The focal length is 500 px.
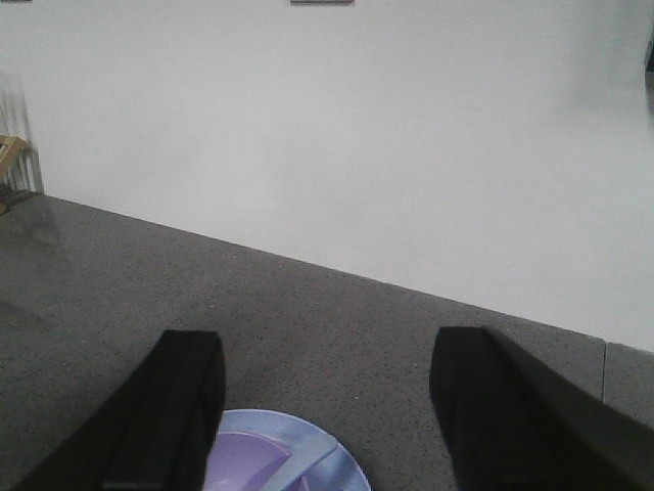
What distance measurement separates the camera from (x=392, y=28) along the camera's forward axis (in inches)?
22.08

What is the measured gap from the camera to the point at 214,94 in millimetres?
713

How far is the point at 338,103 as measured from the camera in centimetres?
63.0

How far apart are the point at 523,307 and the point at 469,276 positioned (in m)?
0.074

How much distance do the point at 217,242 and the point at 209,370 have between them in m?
0.743

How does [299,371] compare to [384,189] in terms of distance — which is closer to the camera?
[299,371]

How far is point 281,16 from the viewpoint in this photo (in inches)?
24.29

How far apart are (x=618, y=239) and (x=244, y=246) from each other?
20.45 inches

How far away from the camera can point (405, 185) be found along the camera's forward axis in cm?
63.3

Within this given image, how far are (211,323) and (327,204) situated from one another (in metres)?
0.223

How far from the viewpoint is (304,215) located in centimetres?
73.0

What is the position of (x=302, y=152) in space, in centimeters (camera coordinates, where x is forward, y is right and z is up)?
(68.5, -3.3, 10.5)

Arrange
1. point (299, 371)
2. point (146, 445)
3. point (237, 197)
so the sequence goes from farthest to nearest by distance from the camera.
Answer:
point (237, 197)
point (299, 371)
point (146, 445)

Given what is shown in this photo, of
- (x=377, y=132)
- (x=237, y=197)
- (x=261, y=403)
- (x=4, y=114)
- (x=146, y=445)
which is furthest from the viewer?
(x=4, y=114)

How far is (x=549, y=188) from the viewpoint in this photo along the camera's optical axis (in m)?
0.554

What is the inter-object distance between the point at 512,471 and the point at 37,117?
3.406ft

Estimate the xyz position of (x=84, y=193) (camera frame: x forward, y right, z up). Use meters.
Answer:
(0.949, -0.456, 0.068)

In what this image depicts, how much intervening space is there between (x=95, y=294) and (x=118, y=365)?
16.7cm

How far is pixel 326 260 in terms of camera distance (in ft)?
2.446

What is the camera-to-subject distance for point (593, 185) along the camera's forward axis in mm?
532

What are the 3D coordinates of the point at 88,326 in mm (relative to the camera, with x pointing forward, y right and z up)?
(631, -298, -121)

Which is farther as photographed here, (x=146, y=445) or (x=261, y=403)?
(x=261, y=403)

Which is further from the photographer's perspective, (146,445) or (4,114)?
(4,114)
